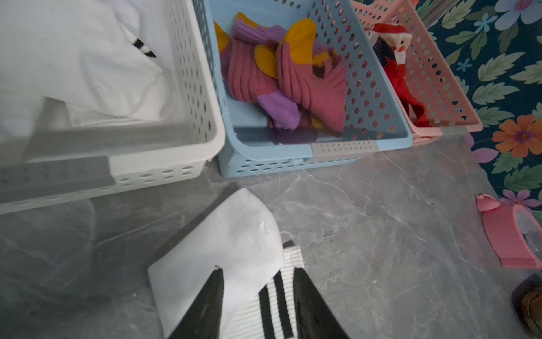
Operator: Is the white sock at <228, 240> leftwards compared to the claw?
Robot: yes
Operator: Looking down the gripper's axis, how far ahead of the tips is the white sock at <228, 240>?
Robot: Approx. 6.8 centimeters.
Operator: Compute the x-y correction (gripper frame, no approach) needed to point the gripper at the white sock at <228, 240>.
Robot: 3.1 centimeters left, then 4.7 centimeters down.
